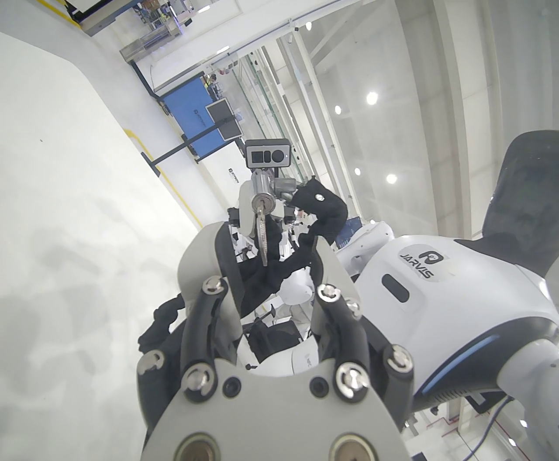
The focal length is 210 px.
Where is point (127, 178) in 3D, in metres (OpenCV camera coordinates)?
(-0.361, -0.150, 0.492)

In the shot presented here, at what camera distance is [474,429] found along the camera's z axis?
14.286 ft

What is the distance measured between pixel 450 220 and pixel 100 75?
6.57 metres

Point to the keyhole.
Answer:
[263,204]

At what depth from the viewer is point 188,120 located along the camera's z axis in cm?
414.0

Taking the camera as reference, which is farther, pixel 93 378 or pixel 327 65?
pixel 327 65

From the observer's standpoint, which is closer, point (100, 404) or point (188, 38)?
point (100, 404)

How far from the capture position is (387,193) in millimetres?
5234

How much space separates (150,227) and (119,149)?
242mm

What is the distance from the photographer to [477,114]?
3.05 m

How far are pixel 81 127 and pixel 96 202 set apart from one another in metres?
0.20

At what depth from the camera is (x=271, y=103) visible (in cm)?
526.3

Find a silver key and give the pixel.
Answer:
[262,234]

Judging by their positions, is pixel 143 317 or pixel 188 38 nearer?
pixel 143 317

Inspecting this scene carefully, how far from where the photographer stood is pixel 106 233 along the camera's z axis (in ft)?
1.14

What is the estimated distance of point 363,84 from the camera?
4109mm

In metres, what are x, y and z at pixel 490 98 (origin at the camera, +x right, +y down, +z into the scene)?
(3.398, -2.260, 2.939)

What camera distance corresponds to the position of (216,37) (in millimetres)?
3477

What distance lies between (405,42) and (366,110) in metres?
1.29
